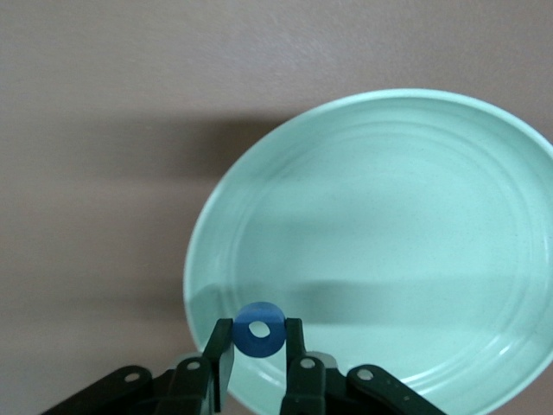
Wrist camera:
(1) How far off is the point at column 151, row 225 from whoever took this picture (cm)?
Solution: 18 cm
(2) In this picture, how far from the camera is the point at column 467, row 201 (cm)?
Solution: 17 cm
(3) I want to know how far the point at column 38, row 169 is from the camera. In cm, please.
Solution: 17 cm
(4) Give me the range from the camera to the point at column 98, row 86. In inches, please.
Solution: 6 in
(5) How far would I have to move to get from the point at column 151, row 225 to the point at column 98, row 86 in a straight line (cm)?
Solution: 7 cm
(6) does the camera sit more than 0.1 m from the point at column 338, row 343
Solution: yes
